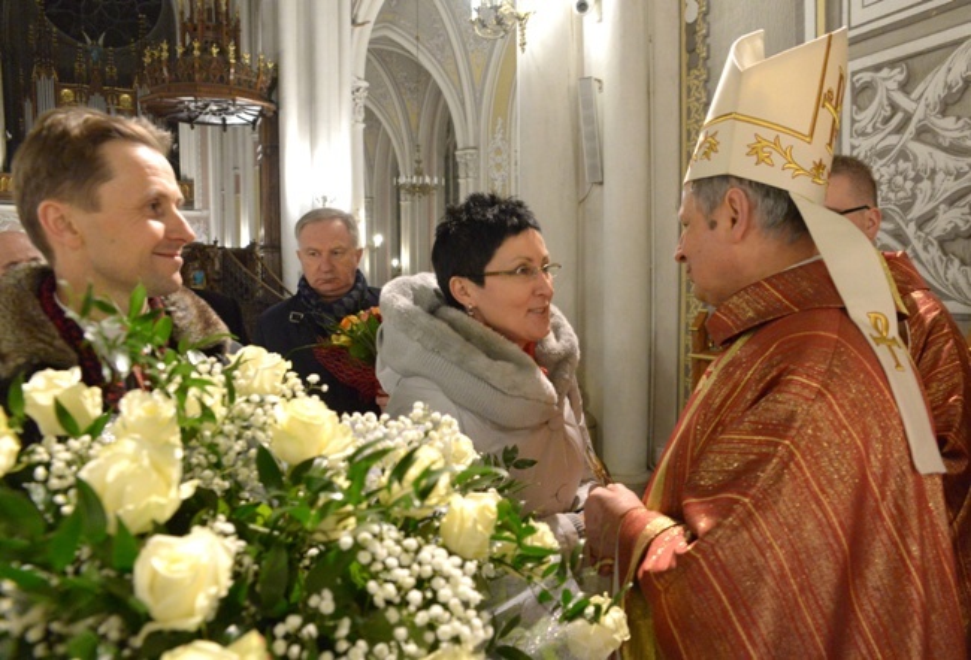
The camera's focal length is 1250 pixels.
In the comparison between the man in dark coat located at (323, 309) and the woman with short dark hair, the closer to the camera is the woman with short dark hair.
The longest visible dimension of the white mitre is 82 cm.
For the woman with short dark hair, the width is 37 cm.
The white mitre sits 211 cm from the camera.
Measured across, the white mitre comes to 25 cm.
